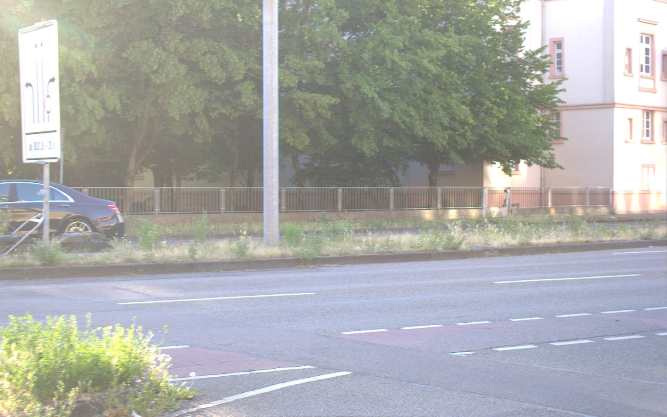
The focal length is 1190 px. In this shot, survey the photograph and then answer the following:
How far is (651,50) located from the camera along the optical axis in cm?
5310

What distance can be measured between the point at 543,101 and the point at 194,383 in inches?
1545

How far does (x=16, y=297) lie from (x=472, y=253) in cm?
922

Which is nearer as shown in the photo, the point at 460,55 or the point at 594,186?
the point at 460,55

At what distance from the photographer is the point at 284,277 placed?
56.4ft

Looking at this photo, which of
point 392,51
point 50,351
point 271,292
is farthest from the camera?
point 392,51

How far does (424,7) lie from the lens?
41.5 m

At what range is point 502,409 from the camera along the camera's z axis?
8202mm

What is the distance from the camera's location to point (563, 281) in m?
17.2

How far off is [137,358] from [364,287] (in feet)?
26.8

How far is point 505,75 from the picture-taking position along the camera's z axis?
43.9 m

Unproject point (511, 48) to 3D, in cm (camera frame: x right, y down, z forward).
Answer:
(688, -590, 4535)

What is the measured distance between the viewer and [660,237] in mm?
24907

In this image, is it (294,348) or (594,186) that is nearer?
(294,348)

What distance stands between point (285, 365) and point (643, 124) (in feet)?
149

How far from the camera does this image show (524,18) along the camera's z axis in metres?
47.3

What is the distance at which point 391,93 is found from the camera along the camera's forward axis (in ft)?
124

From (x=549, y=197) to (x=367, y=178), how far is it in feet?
33.4

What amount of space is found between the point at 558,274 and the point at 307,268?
3.90 metres

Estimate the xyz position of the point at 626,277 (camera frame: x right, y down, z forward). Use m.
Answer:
(4.42, 1.09, 17.82)

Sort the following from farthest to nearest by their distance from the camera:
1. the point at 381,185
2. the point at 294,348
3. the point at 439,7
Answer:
the point at 381,185 > the point at 439,7 > the point at 294,348

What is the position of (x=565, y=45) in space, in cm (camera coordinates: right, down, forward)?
(1059, -714, 5390)

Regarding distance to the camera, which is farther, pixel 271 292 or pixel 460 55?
pixel 460 55
